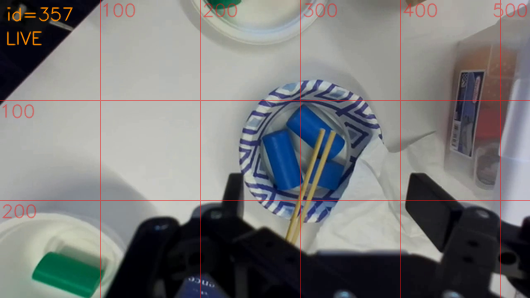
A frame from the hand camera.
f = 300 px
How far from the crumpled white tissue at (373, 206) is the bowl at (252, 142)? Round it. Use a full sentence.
The distance of the bowl at (252, 142) from the crumpled white tissue at (373, 206) is about 6 inches.
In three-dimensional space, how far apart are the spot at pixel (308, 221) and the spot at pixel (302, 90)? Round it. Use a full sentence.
From the spot at pixel (308, 221) to the spot at pixel (302, 90) it is 6 inches.
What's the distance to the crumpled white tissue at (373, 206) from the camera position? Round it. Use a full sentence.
The crumpled white tissue at (373, 206) is at a depth of 13 inches.
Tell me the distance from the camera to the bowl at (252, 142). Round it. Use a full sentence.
Seen from the camera, the bowl at (252, 142) lies at a depth of 12 inches.
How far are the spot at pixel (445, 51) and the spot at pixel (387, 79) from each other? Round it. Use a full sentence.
In the real scene, the spot at pixel (445, 51) and the spot at pixel (387, 79) are separated by 3 inches, point to point.
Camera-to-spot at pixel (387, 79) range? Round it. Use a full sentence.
The range from the camera to the spot at pixel (387, 79) is 14 inches.
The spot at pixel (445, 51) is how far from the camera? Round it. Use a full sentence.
From the viewpoint of this photo, the spot at pixel (445, 51) is 14 inches away.
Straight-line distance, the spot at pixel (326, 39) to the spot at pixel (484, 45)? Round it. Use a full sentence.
As the crow flies, the spot at pixel (326, 39) to the spot at pixel (484, 45) is 6 inches.
